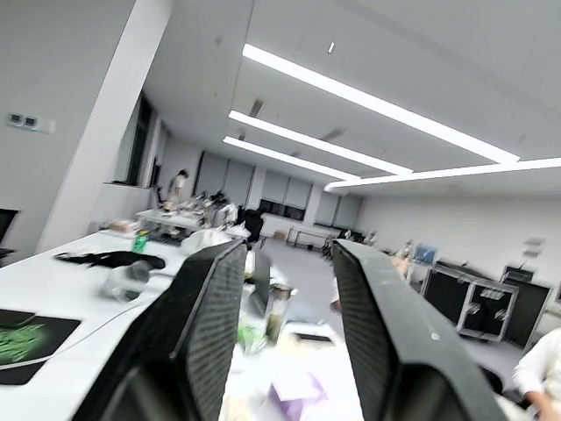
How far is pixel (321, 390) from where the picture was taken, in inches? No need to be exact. Roughly 21 inches
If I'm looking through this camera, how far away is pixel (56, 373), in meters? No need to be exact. Roughly 0.49 meters
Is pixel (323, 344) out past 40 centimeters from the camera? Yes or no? Yes
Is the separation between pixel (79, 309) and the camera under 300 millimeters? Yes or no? No
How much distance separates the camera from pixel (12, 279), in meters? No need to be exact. Roughly 0.81 meters
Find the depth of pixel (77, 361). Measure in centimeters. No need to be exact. Roughly 54 centimeters
